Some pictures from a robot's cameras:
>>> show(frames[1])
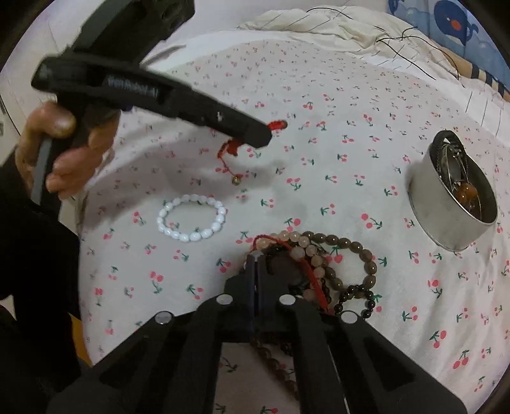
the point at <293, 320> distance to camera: 2.7in
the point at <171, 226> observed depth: 6.9in
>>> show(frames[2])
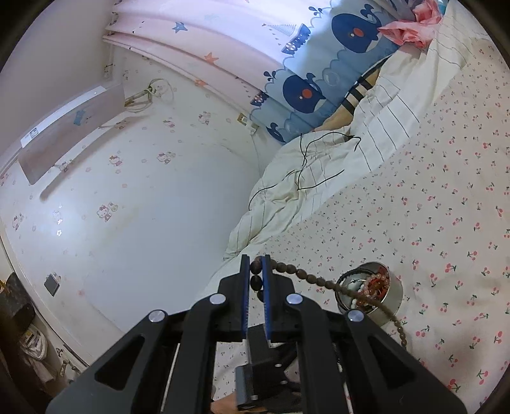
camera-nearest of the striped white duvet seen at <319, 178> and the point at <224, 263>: the striped white duvet seen at <319, 178>
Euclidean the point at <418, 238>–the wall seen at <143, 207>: 44.5in
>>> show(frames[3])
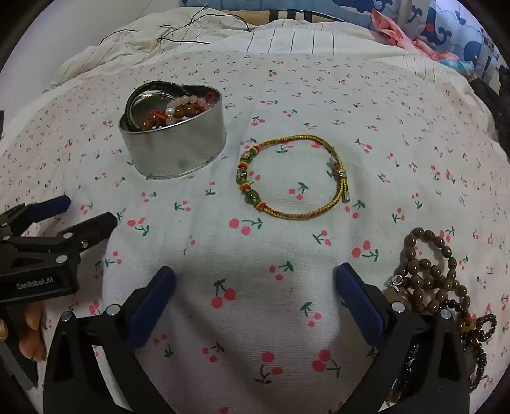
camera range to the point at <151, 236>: 4.3in
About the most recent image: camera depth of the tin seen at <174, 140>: 4.8in
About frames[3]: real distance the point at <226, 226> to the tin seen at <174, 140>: 2.8in
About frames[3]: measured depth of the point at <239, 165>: 5.2in
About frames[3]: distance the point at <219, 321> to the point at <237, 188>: 3.1in
